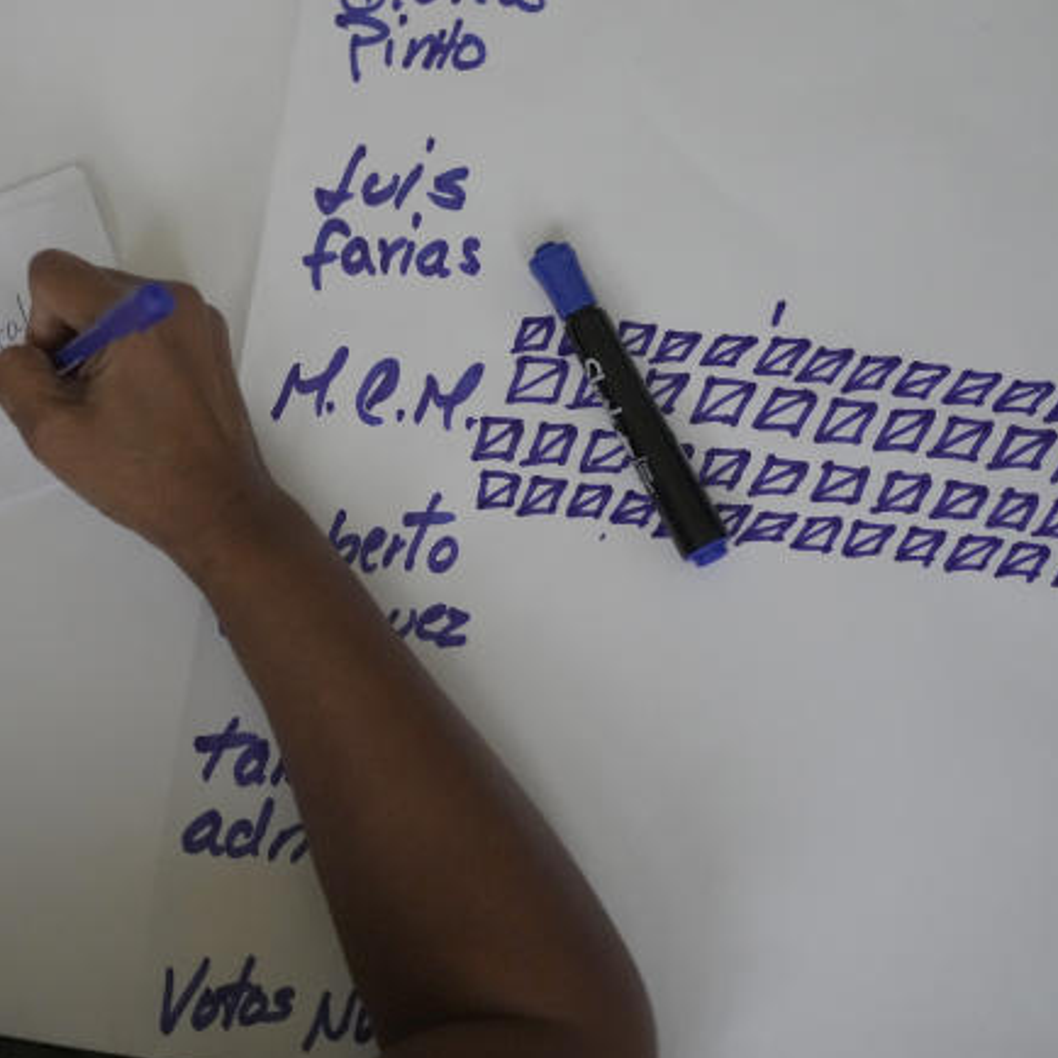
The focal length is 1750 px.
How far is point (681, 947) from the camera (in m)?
0.573
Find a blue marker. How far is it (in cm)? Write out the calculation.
Location: (630, 408)
Edge pixels: (544, 244), (713, 559)
Size in the image = √((713 − 544)² + (559 − 244)²) = 357 px
Real size ≈ 12.1 cm
Distance = focal length × real size / size in the image = 1750 × 12.1 / 357 = 59.3 cm
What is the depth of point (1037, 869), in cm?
57.3
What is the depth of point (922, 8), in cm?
61.5
